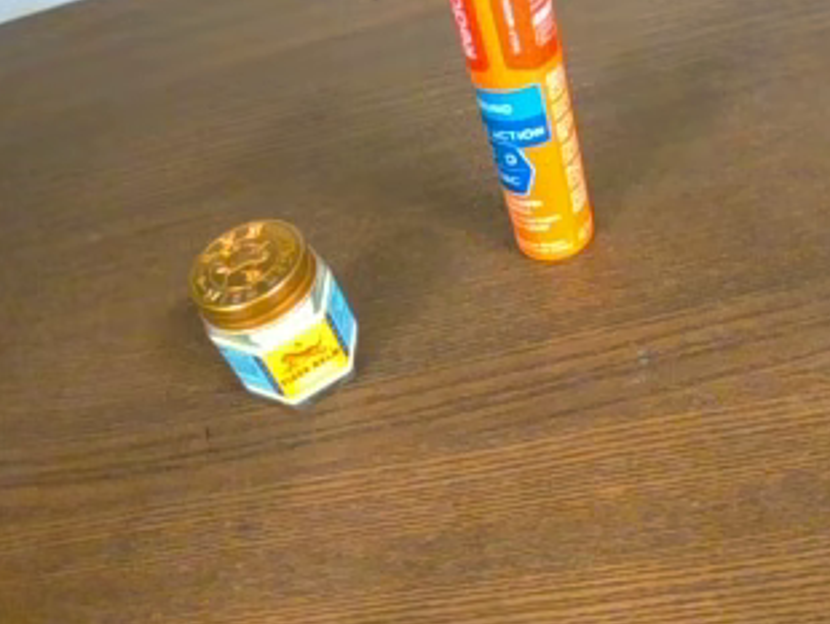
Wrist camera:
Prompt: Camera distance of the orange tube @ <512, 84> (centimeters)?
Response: Around 25.3 cm

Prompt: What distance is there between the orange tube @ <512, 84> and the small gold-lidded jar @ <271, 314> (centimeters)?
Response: Around 9.8 cm

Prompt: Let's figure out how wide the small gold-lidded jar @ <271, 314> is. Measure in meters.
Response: Around 0.043 m

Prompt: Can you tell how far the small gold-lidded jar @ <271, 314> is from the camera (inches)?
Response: Around 10.3 in

